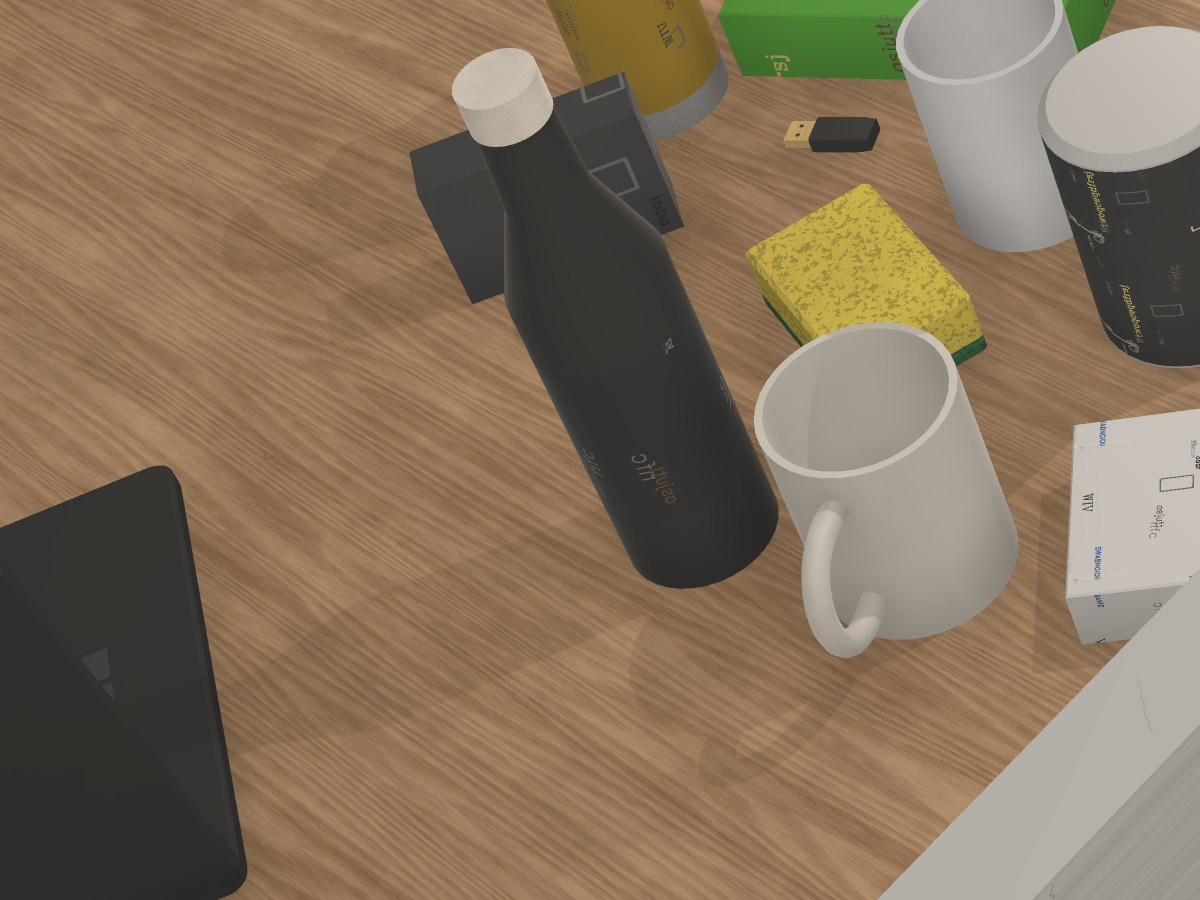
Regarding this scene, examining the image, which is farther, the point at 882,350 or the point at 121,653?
the point at 121,653

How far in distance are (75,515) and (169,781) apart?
0.788 feet

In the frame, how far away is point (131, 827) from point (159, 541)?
0.199 meters

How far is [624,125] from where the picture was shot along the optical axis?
1.392 meters

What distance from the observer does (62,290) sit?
1542 millimetres

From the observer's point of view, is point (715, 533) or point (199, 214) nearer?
point (715, 533)

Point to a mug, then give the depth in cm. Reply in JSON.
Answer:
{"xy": [899, 512], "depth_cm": 119.4}

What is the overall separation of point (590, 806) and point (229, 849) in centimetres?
13.2

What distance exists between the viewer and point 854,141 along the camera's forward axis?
142.4cm

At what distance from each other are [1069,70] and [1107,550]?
178 millimetres

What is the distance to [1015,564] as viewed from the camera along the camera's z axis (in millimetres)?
1248

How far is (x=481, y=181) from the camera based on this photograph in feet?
4.592

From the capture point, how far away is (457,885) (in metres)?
1.232

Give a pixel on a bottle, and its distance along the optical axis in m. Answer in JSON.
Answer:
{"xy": [616, 341], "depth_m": 1.203}

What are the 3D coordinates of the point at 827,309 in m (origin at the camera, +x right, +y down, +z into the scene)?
(0.087, -0.054, 1.327)

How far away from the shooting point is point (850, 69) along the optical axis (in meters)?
1.457

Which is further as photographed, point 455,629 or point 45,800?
point 455,629

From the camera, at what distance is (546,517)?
1344 mm

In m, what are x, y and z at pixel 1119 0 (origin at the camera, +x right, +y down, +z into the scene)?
(0.215, -0.186, 1.440)
